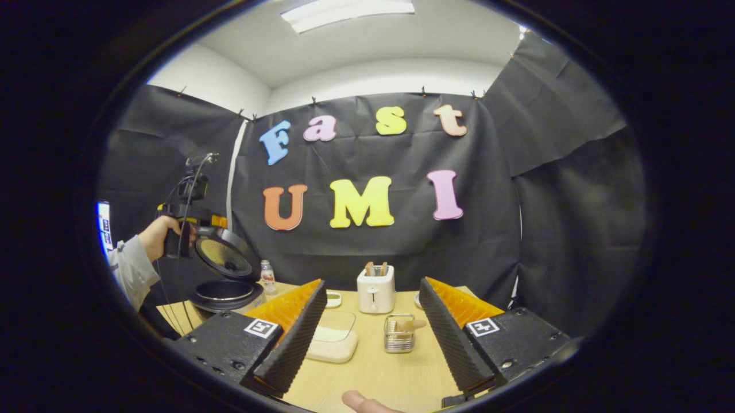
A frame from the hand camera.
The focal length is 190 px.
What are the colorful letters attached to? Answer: The black curtain
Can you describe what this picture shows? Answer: A fisheye view shows two black and orange gripper fingers over a light wooden table with a white toaster and other items, while a person at the left holds a device near a black round appliance with an open lid.
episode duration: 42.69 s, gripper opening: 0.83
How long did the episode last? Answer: 42.69 s
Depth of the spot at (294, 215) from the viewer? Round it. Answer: 1.03m
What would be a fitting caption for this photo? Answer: A gripper reaches over a wooden table in front of a black curtain with colorful letters.
